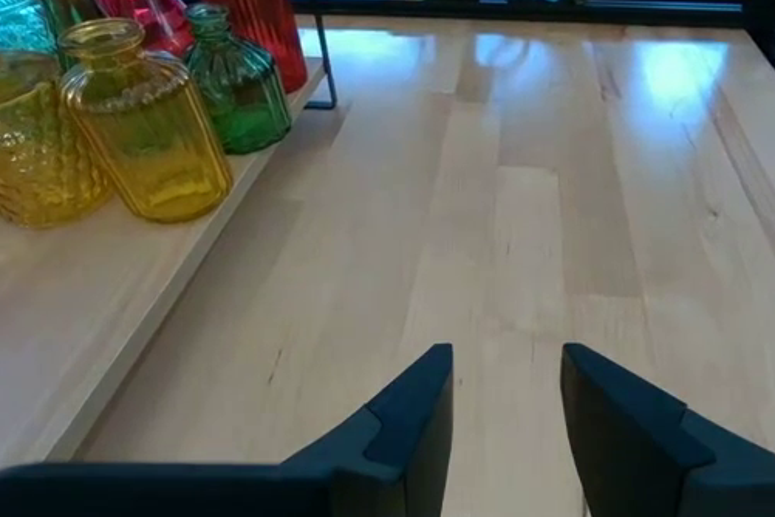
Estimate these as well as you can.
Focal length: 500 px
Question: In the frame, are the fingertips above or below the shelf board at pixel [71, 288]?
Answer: below

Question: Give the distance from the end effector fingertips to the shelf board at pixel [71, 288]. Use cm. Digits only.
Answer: 25.5

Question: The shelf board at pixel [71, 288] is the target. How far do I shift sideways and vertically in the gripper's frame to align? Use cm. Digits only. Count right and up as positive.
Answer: -21.0, -3.8

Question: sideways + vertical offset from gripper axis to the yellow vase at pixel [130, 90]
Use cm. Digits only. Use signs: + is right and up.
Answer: -17.1, 5.8

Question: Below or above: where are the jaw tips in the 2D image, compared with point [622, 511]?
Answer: above

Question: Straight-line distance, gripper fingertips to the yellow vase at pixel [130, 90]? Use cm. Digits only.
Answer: 24.1

